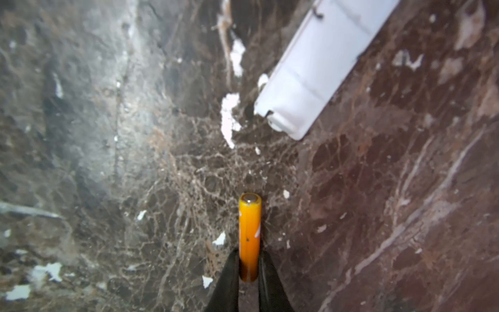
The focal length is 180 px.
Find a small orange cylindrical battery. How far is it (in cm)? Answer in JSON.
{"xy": [250, 200], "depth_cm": 7.9}
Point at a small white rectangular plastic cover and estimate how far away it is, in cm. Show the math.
Position in the image: (340, 26)
Opposite edges: (294, 35), (348, 73)
Size in the image = sqrt((348 - 294)^2 + (73 - 35)^2) = 66 px
True size ≈ 2.6 cm
Depth = focal length * true size / size in the image = 180 * 2.6 / 66 = 7.1 cm
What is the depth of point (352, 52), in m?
0.069
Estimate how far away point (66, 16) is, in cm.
6.0
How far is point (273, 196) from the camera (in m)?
0.087
